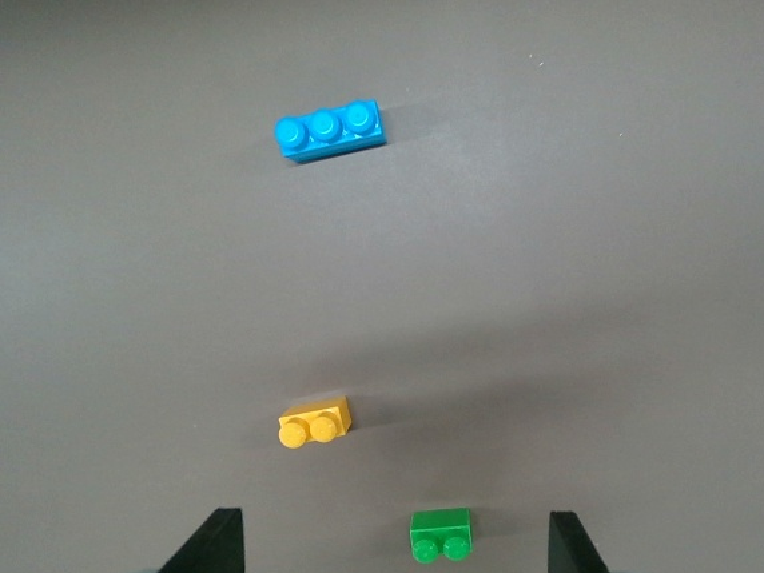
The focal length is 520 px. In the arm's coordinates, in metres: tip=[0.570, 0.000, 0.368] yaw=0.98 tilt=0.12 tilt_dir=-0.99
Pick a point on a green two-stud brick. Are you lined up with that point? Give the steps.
Green two-stud brick: pixel (441, 536)
Going straight down, the gripper lands at: (438, 315)
Gap right in the image ≈ 0.001 m
Gap up in the image ≈ -0.223 m
Image right, in the arm's axes = (cos(yaw), sin(yaw)) = (cos(0.98), sin(0.98)) = (0.557, 0.830)
Image up, in the arm's axes = (-sin(yaw), cos(yaw)) = (-0.830, 0.557)
Move = gap right · image right + gap up · image up = 0.001 · (0.557, 0.830) + (-0.223) · (-0.830, 0.557) = (0.186, -0.123) m
New position = tip + move = (0.570, 0.000) + (0.186, -0.123) = (0.756, -0.123) m
Length of the move = √(0.186² + (-0.123)²) = 0.223 m
Lined up (within 0.02 m)? 0.223 ≥ 0.02, so no
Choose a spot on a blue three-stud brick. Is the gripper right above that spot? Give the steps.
Blue three-stud brick: pixel (330, 130)
Going straight down, the gripper lands at: (438, 315)
Gap right in the image ≈ -0.091 m
Gap up in the image ≈ 0.176 m
Image right, in the arm's axes = (cos(yaw), sin(yaw)) = (cos(0.98), sin(0.98)) = (0.557, 0.830)
Image up, in the arm's axes = (-sin(yaw), cos(yaw)) = (-0.830, 0.557)
Move = gap right · image right + gap up · image up = -0.091 · (0.557, 0.830) + 0.176 · (-0.830, 0.557) = (-0.197, 0.023) m
New position = tip + move = (0.570, 0.000) + (-0.197, 0.023) = (0.373, 0.023) m
Length of the move = √((-0.197)² + 0.023²) = 0.198 m
Lined up (within 0.02 m)? 0.198 ≥ 0.02, so no
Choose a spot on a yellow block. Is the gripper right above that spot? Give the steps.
Yellow block: pixel (315, 425)
Going straight down, the gripper lands at: (438, 315)
Gap right in the image ≈ -0.118 m
Gap up in the image ≈ -0.096 m
Image right, in the arm's axes = (cos(yaw), sin(yaw)) = (cos(0.98), sin(0.98)) = (0.557, 0.830)
Image up, in the arm's axes = (-sin(yaw), cos(yaw)) = (-0.830, 0.557)
Move = gap right · image right + gap up · image up = -0.118 · (0.557, 0.830) + (-0.096) · (-0.830, 0.557) = (0.014, -0.151) m
New position = tip + move = (0.570, 0.000) + (0.014, -0.151) = (0.584, -0.151) m
Length of the move = √(0.014² + (-0.151)²) = 0.152 m
Lined up (within 0.02 m)? 0.152 ≥ 0.02, so no
